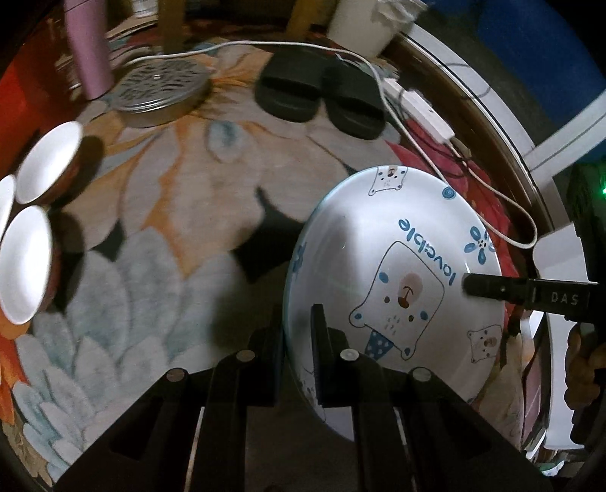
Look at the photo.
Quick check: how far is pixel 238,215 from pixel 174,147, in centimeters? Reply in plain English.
Going straight from pixel 238,215 to pixel 174,147 covers 11.8 centimeters.
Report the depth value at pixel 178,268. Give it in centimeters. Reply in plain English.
Pixel 178,268 lies at roughly 18.3 centimeters from the camera.
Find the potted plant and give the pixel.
This photo doesn't show any potted plant.
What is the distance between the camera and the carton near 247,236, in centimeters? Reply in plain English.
I can't find the carton in this picture.
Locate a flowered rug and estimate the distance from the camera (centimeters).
171,234, 18.9 centimeters
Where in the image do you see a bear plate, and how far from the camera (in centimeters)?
397,265, 15.6 centimeters
